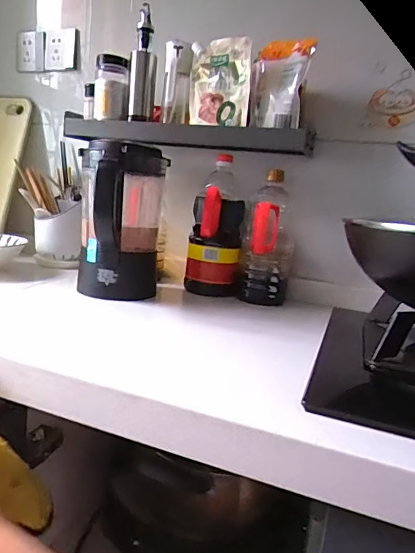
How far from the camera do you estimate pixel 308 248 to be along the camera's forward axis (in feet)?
3.275

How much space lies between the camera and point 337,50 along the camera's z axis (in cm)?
99.1

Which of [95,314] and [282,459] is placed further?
[95,314]

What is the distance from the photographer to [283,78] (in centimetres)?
79.0

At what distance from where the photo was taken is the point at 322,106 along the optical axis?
1.011m

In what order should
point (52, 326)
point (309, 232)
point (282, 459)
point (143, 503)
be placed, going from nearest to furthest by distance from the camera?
point (282, 459), point (143, 503), point (52, 326), point (309, 232)

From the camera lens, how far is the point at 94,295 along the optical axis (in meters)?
0.766

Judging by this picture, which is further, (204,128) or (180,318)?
(204,128)

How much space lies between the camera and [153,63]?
86.3cm

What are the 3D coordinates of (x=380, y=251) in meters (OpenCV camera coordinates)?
(0.213, -0.030, 0.533)

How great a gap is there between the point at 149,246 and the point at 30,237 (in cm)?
36.1

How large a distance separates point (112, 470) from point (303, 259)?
63.6 cm

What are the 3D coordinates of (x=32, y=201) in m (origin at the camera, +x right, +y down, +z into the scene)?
(-0.388, -0.167, 0.960)

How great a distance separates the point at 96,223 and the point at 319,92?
2.193 ft

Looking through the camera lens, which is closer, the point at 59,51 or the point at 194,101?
the point at 194,101

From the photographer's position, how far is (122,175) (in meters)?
0.697

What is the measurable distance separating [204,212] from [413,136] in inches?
17.15

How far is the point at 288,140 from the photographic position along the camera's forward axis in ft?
2.568

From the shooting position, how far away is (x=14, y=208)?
101.5cm

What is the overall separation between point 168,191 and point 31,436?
597 millimetres

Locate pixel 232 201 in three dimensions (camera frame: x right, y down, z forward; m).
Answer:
(0.049, -0.151, 0.868)

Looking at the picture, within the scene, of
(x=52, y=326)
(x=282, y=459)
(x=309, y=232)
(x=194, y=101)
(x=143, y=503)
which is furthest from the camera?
(x=309, y=232)

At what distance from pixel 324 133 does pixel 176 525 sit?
33.07 inches
